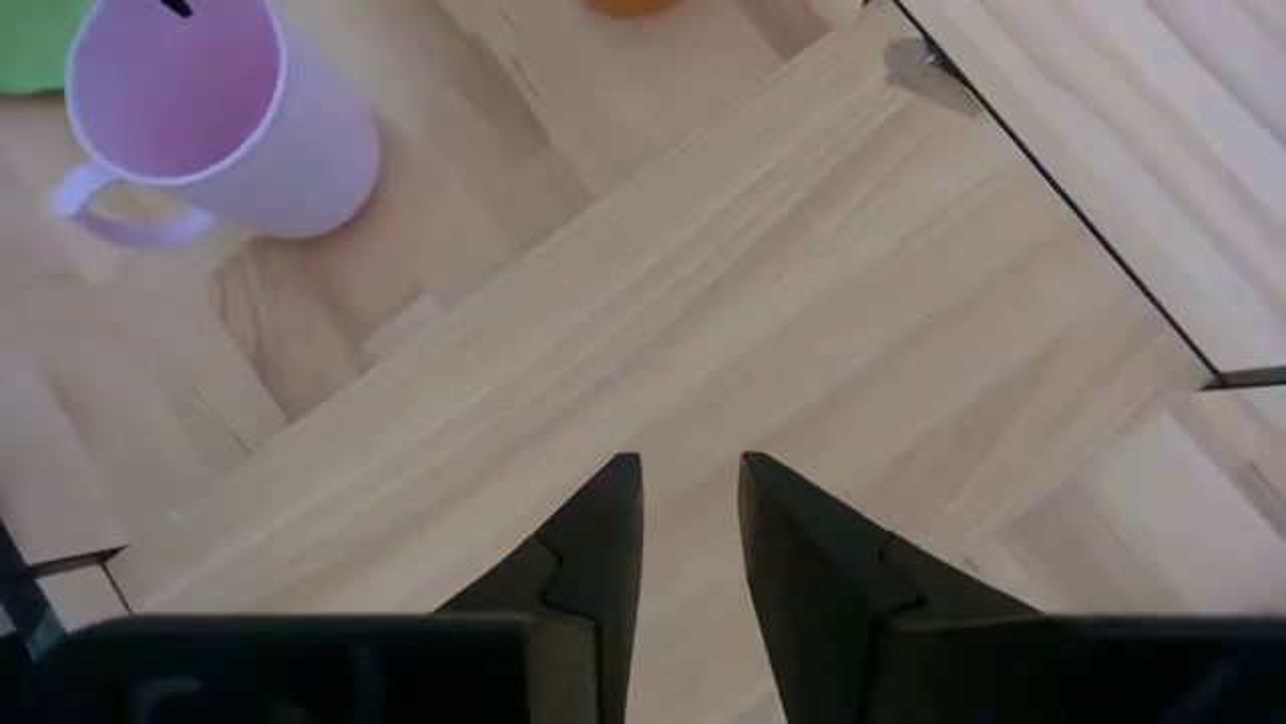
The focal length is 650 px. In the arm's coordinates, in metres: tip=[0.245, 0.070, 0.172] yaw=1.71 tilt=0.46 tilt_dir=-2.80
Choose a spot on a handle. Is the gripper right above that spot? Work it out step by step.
Handle: pixel (91, 177)
Where the gripper would land: (705, 448)
Gap right in the image ≈ -0.241 m
Gap up in the image ≈ 0.106 m
Image right, in the arm's axes = (cos(yaw), sin(yaw)) = (cos(1.71), sin(1.71)) = (-0.139, 0.990)
Image up, in the arm's axes = (-sin(yaw), cos(yaw)) = (-0.990, -0.139)
Move = gap right × image right + gap up × image up = -0.241 × (-0.139, 0.990) + 0.106 × (-0.990, -0.139) = (-0.071, -0.253) m
New position = tip + move = (0.245, 0.070) + (-0.071, -0.253) = (0.174, -0.183) m
Distance to move = √((-0.071)² + (-0.253)²) = 0.263 m
Lined up (within 0.02 m)? 0.263 ≥ 0.02, so no
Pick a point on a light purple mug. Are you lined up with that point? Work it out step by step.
Light purple mug: pixel (222, 121)
Where the gripper would land: (705, 448)
Gap right in the image ≈ -0.209 m
Gap up in the image ≈ 0.141 m
Image right, in the arm's axes = (cos(yaw), sin(yaw)) = (cos(1.71), sin(1.71)) = (-0.139, 0.990)
Image up, in the arm's axes = (-sin(yaw), cos(yaw)) = (-0.990, -0.139)
Move = gap right × image right + gap up × image up = -0.209 × (-0.139, 0.990) + 0.141 × (-0.990, -0.139) = (-0.111, -0.227) m
New position = tip + move = (0.245, 0.070) + (-0.111, -0.227) = (0.134, -0.157) m
Distance to move = √((-0.111)² + (-0.227)²) = 0.253 m
Lined up (within 0.02 m)? 0.253 ≥ 0.02, so no
